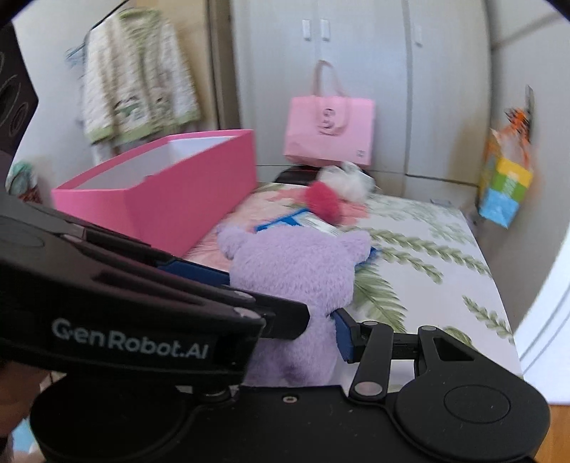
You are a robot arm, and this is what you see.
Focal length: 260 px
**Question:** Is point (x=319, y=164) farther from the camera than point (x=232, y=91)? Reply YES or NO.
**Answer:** NO

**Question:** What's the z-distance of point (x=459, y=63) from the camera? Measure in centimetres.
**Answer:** about 65.4 cm

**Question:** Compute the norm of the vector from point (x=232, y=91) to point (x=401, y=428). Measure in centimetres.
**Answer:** about 145.0 cm

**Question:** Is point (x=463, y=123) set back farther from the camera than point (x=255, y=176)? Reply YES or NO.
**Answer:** YES

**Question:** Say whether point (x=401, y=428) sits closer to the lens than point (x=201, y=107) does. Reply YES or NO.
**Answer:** YES

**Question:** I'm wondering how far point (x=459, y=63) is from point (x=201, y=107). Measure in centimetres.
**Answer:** about 119.9 cm

